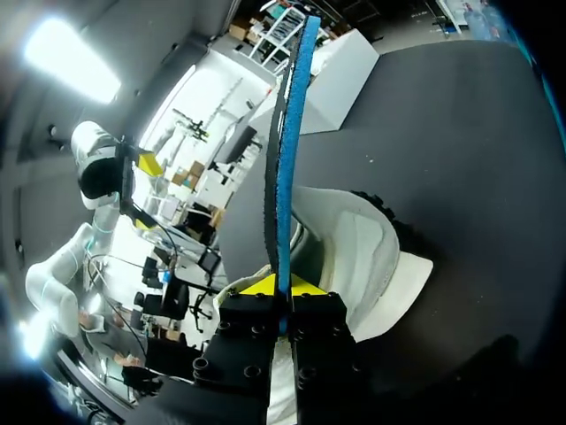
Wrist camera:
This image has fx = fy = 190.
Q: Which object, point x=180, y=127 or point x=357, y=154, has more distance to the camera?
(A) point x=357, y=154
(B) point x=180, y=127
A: B
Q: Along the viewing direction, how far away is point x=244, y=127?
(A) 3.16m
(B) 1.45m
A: B
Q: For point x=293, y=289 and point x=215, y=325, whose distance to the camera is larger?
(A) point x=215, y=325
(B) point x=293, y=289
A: A
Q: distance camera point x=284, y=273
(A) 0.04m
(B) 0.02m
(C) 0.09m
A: C
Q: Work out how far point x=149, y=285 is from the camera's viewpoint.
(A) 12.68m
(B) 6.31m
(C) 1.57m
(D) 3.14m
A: D
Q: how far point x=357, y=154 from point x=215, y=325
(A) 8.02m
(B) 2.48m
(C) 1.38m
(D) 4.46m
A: B
